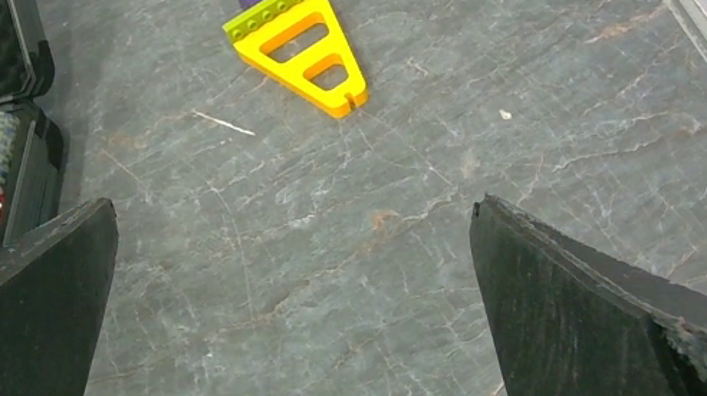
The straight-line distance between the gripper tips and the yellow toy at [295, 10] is 43 cm.
